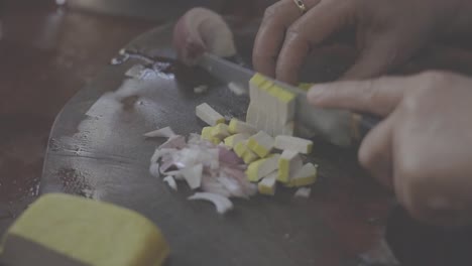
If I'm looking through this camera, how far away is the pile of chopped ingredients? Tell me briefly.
Maybe 0.622 metres.
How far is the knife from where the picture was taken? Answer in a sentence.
Its depth is about 0.626 metres.
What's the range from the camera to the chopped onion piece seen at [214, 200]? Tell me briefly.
Depth: 0.596 metres.
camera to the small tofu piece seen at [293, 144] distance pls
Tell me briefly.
0.626 metres.
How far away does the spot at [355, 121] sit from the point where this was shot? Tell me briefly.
Roughly 0.598 metres.
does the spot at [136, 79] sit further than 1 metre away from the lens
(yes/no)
no
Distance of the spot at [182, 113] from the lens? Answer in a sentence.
I'd say 0.685 metres.
